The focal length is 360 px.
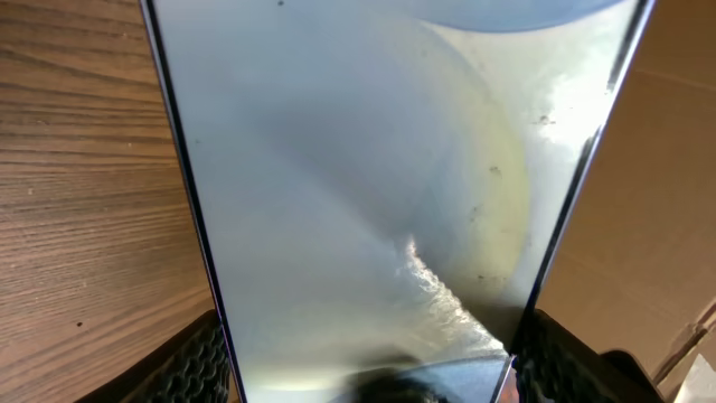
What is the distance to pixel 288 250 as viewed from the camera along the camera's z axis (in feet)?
0.276

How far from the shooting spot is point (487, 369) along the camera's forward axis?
0.320 ft

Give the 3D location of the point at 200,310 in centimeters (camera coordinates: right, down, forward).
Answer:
(-13.2, 9.0, 30.2)

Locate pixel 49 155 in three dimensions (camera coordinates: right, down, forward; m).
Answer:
(-0.149, -0.023, 0.174)

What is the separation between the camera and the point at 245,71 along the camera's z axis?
68 mm

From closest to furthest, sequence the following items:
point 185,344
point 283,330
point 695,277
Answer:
point 185,344 < point 283,330 < point 695,277

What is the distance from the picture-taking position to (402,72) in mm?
69

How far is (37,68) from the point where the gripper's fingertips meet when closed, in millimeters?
177

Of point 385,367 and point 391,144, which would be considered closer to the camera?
point 391,144

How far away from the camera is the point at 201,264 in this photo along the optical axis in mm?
279

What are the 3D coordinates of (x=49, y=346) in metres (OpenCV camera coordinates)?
(-0.189, 0.088, 0.220)

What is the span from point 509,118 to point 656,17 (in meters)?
0.836

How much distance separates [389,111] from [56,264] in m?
0.222

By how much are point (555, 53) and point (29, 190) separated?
0.739 feet

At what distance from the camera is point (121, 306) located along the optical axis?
0.796ft

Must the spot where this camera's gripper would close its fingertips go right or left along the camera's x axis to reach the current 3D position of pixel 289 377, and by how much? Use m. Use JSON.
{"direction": "left", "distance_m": 0.018}

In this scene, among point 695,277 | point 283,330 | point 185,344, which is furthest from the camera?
point 695,277

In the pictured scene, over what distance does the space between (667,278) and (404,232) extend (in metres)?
0.845

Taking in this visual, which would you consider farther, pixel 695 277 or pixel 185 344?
pixel 695 277

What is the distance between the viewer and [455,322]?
92mm

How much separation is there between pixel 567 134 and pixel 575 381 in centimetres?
4.7

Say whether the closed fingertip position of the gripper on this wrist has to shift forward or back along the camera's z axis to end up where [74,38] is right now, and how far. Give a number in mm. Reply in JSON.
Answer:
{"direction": "forward", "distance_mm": 65}

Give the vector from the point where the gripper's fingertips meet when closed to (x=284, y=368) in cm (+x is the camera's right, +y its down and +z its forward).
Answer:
(-1.9, 1.1, 0.1)

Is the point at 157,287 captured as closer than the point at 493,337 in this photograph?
No

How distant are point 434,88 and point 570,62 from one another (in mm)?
26

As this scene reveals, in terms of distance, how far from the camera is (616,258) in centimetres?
73.2

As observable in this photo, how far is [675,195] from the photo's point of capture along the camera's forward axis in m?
0.665
